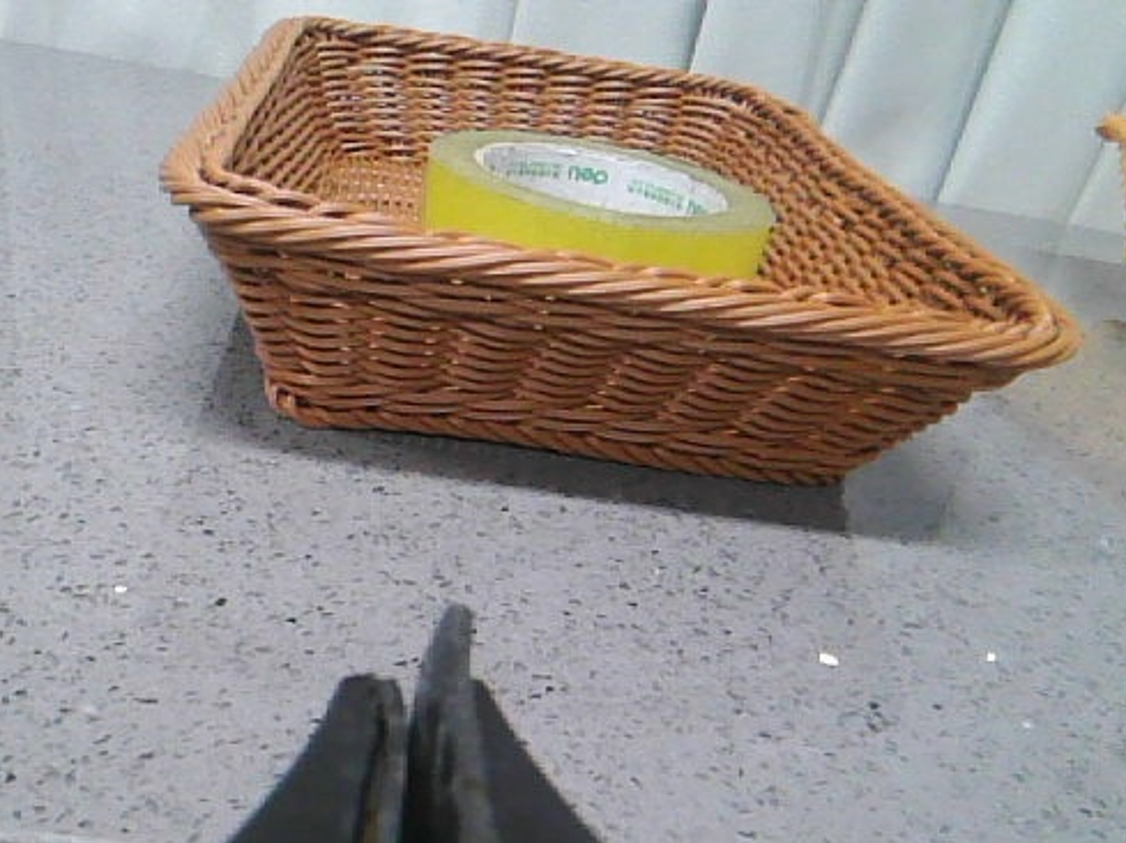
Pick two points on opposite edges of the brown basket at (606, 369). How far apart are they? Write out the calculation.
Actual span ≈ 23.1 cm
Opposite edges: (174, 201), (1075, 326)
Apparent span = √((1075 − 174)² + (326 − 201)²) = 910 px
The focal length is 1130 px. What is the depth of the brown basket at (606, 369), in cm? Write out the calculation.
Depth = focal length × actual span / apparent span = 1130 × 23.1 / 910 = 28.7 cm
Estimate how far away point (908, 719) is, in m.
0.244
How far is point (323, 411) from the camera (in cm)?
31.3
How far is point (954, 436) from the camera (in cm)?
39.2
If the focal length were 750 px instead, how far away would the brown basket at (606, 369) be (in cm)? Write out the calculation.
Depth = focal length × actual span / apparent span = 750 × 23.1 / 910 = 19.0 cm
